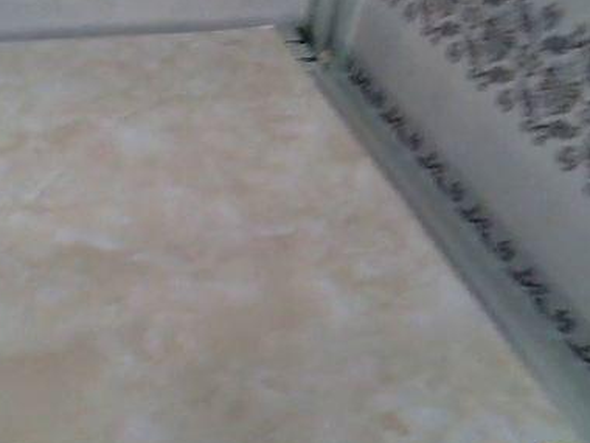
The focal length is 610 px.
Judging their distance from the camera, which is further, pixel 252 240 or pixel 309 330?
pixel 252 240

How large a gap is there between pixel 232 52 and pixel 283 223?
0.629ft

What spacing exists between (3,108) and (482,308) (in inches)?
12.28

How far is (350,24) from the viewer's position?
55.2cm

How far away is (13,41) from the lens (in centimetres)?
45.8

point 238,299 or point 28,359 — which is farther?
point 238,299

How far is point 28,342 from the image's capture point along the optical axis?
0.850 ft

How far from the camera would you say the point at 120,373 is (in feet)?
0.847

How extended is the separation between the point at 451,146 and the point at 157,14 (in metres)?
0.259

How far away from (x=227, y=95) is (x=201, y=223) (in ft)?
0.437

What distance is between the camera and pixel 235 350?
28.0 centimetres

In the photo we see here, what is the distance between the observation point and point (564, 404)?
1.007ft

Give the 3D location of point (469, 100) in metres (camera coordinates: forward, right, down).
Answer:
(0.438, 0.118, -0.083)

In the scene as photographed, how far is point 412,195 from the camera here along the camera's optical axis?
417mm

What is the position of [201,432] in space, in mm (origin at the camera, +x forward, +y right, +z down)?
(247, -39, 87)

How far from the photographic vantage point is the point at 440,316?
32.2 cm

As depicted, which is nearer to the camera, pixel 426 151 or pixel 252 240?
pixel 252 240

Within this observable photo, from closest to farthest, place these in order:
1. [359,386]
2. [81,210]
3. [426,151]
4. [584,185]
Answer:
[359,386] → [81,210] → [584,185] → [426,151]

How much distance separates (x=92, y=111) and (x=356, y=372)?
240mm

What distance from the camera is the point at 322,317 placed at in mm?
305

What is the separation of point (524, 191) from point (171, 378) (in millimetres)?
256

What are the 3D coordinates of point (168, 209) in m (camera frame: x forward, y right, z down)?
(0.340, -0.071, -0.007)

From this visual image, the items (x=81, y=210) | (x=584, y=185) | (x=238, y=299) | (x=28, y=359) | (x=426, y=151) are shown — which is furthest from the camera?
(x=426, y=151)
